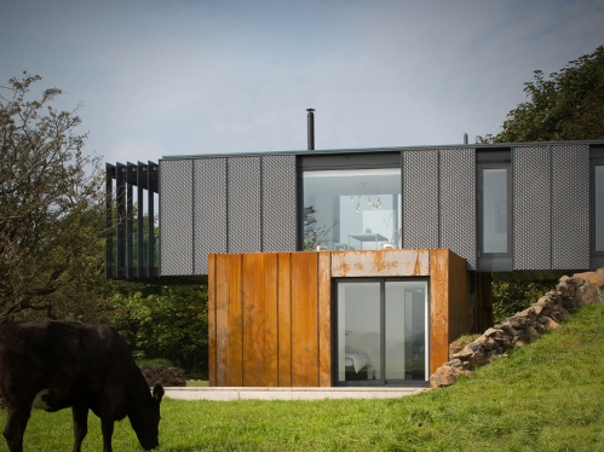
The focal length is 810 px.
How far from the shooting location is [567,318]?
16.7 meters

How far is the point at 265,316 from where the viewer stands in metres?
17.8

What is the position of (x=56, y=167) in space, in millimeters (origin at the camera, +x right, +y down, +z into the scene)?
(-5328, -1272, 17527)

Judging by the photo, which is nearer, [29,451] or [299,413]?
[29,451]

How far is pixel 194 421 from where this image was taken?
40.4 feet

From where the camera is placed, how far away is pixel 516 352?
14.8 metres

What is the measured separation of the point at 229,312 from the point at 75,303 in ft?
11.0

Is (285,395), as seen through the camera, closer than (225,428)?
No

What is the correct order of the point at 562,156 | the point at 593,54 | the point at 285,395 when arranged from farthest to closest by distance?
the point at 593,54 → the point at 562,156 → the point at 285,395

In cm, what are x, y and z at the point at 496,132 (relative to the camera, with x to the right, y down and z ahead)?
(818, -394, 3422)

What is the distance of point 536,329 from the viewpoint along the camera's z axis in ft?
52.5

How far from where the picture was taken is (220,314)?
18037 mm

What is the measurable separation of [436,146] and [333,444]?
12.7 m

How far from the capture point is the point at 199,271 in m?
21.2

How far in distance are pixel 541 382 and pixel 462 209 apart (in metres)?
8.16

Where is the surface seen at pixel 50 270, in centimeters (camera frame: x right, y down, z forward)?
(-544, 96, 1749)

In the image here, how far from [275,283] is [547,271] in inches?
297

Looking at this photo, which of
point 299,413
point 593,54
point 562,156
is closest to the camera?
point 299,413

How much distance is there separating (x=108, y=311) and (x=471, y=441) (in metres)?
12.8

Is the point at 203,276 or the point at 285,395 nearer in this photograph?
the point at 285,395

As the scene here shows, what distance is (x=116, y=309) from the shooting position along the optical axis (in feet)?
73.6

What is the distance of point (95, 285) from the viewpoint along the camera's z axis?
20.3 metres

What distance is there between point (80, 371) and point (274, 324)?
9.48 metres
